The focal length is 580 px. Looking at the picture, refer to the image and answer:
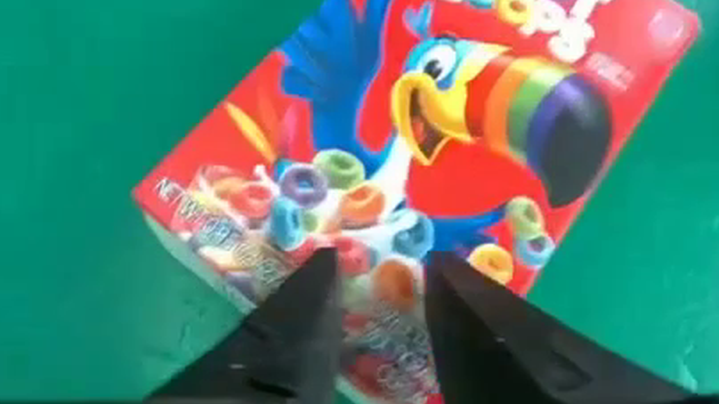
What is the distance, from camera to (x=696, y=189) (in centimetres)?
17.6

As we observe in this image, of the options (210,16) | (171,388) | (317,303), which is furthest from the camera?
(210,16)

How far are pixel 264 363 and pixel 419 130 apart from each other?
0.219ft

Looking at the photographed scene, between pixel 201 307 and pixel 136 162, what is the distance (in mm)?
44

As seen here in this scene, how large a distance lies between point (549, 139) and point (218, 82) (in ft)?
0.311

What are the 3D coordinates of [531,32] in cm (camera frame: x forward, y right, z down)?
(13.0, 3.8, -3.8)

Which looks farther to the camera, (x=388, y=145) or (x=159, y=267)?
(x=159, y=267)

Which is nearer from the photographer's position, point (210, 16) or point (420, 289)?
point (420, 289)

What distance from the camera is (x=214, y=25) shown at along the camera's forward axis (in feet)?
0.563

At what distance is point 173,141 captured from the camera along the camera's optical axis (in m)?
0.159

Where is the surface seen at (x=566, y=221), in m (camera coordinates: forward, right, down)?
(0.117, 0.041, 0.004)

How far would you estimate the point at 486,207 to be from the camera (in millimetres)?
115

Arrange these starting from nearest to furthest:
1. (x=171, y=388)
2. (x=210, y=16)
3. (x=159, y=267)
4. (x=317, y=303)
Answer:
(x=171, y=388) → (x=317, y=303) → (x=159, y=267) → (x=210, y=16)

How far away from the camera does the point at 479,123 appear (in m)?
0.121

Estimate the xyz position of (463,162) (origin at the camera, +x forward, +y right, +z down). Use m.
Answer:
(0.118, 0.021, -0.008)

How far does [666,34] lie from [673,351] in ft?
0.277

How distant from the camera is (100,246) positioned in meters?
0.149

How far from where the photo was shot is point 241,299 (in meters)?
0.109

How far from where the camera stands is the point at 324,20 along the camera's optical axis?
124mm

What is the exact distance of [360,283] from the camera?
108 millimetres

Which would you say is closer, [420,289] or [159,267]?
[420,289]

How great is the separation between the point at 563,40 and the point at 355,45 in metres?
0.047

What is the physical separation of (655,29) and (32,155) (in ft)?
0.527
